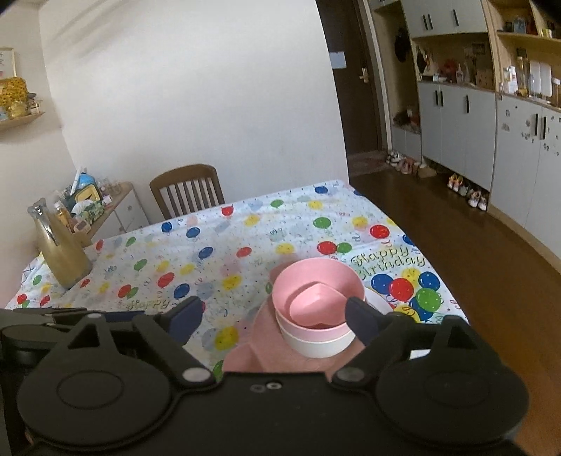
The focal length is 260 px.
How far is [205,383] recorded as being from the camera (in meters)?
0.052

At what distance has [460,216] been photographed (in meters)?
1.709

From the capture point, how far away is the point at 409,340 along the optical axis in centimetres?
7.4

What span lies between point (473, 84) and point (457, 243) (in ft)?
4.727

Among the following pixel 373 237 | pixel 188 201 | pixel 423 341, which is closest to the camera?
pixel 423 341

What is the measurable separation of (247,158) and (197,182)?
31.4 cm

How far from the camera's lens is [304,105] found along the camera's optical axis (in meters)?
1.313

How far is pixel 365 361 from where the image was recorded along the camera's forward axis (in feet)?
0.202

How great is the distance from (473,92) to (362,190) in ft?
4.705

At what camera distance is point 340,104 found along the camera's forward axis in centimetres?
277.5

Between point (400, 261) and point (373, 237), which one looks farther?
point (373, 237)

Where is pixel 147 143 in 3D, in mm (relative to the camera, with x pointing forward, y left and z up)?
(1290, 724, 543)

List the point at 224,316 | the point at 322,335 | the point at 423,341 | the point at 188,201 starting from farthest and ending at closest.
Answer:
1. the point at 188,201
2. the point at 224,316
3. the point at 322,335
4. the point at 423,341

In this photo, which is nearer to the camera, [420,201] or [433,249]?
[433,249]

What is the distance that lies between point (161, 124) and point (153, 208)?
0.525 m

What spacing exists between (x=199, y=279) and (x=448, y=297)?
0.497 meters

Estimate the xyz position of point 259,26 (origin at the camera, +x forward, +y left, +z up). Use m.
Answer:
(1.043, 0.078, 1.121)

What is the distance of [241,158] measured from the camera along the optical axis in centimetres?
142.7

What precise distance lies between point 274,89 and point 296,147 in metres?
0.364

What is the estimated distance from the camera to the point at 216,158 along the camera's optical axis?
140.4cm

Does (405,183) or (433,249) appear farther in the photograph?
(405,183)

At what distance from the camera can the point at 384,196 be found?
7.286ft

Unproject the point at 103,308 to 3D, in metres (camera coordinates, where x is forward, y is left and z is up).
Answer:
(0.531, 0.425, -0.174)
